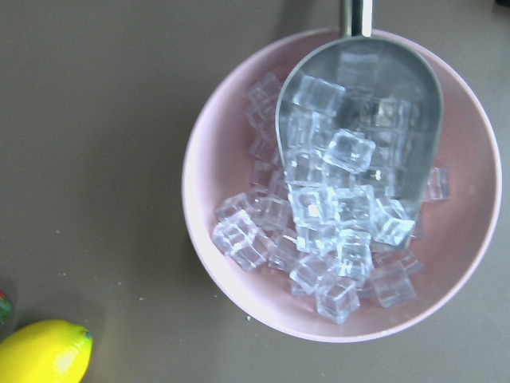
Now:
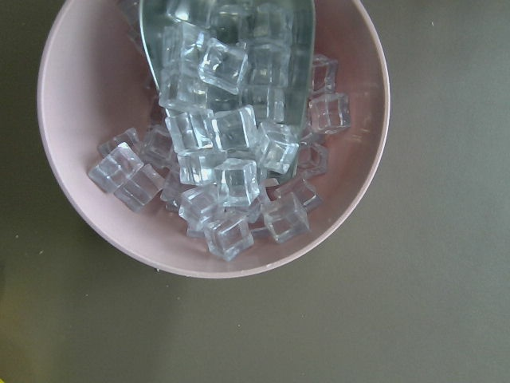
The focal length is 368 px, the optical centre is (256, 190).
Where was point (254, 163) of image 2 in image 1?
[369, 236]
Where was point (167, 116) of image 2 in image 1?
[289, 190]
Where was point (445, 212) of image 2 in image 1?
out of view
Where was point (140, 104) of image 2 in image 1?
[244, 167]
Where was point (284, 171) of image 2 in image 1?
[396, 243]
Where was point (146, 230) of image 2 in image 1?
[258, 289]
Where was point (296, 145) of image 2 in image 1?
[412, 222]
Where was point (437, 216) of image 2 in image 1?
out of view
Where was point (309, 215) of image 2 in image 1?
[411, 280]
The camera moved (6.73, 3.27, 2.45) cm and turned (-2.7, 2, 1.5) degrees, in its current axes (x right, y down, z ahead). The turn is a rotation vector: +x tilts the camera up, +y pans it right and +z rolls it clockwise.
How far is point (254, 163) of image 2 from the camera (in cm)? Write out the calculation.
Match in image 1: (369, 236)
Lens distortion: small
Without the rotation = (369, 236) rotated by (2.7, -2, -1.5) degrees = (356, 215)
Shift in x = 356 - 254 = 102 px
Pixels from centre = 356 - 256 = 100 px
Depth = (focal length · move right - pixels from centre · move ahead) / shift = (368 · 6.73 - 100 · 2.45) / 102 = (2476.64 - 245) / 102 = 2231.64 / 102 = 21.9 cm
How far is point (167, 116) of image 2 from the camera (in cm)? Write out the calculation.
Match in image 1: (289, 190)
Lens distortion: small
Without the rotation = (289, 190) rotated by (2.7, -2, -1.5) degrees = (276, 172)
Shift in x = 276 - 167 = 109 px
Pixels from centre = 276 - 256 = 20 px
Depth = (focal length · move right - pixels from centre · move ahead) / shift = (368 · 6.73 - 20 · 2.45) / 109 = (2476.64 - 49) / 109 = 2427.64 / 109 = 22.3 cm
